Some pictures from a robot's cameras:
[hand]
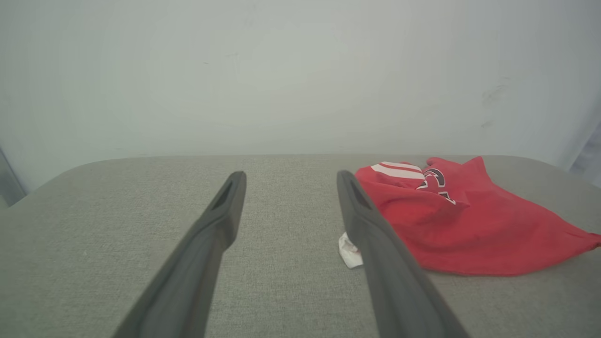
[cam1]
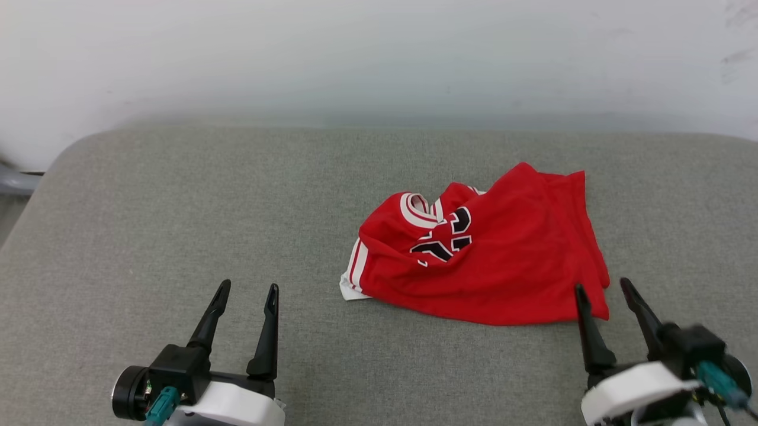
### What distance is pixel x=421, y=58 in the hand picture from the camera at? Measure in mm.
~609 mm

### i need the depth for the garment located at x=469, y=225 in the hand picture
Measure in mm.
~247 mm

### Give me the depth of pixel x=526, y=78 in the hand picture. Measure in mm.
~669 mm

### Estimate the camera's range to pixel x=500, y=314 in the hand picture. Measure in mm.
~199 mm

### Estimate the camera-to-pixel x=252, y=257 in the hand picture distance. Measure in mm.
~241 mm

